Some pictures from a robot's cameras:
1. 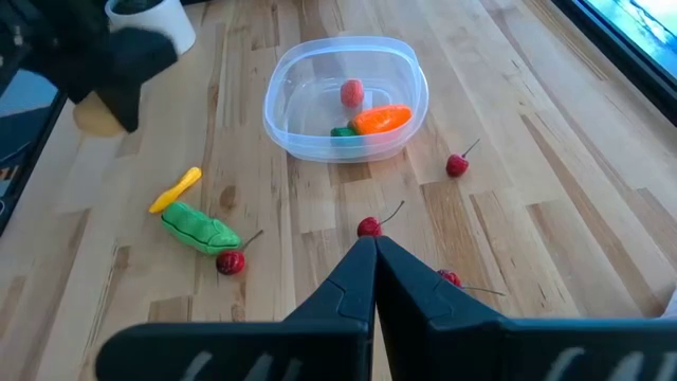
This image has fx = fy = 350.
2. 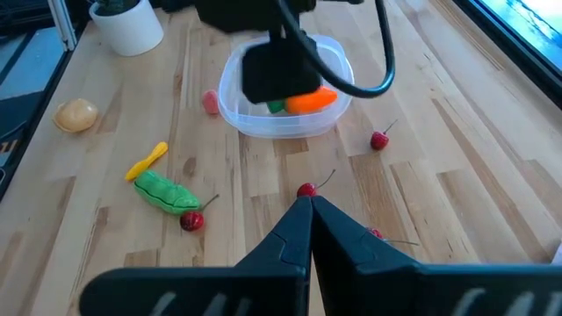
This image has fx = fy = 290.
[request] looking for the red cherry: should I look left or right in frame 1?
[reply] Left.
